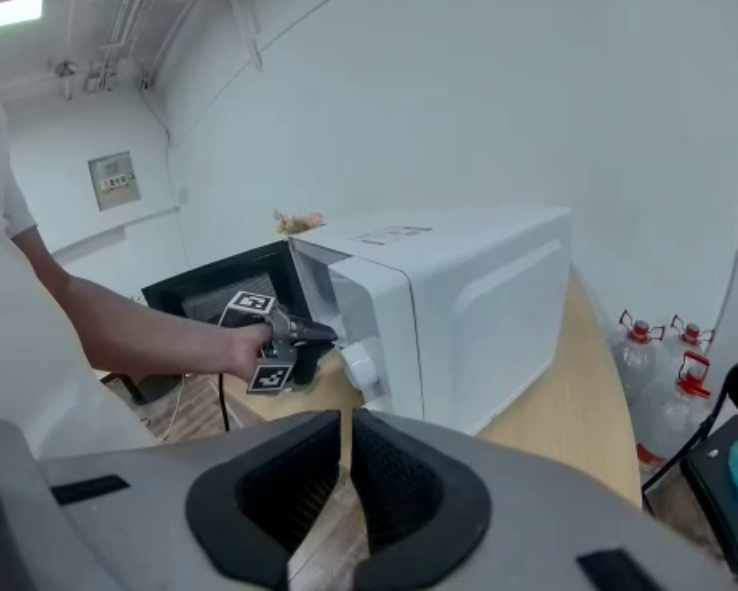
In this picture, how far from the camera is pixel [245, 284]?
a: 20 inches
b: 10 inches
a
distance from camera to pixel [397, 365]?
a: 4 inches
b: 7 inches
b
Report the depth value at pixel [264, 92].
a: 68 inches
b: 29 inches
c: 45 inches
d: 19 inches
c
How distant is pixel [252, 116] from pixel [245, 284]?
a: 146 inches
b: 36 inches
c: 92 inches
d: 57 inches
d
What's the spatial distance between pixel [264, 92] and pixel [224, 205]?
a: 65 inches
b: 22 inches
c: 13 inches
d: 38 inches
d
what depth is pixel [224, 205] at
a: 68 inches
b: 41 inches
a
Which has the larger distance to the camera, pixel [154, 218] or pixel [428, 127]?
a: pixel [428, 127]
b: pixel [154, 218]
b
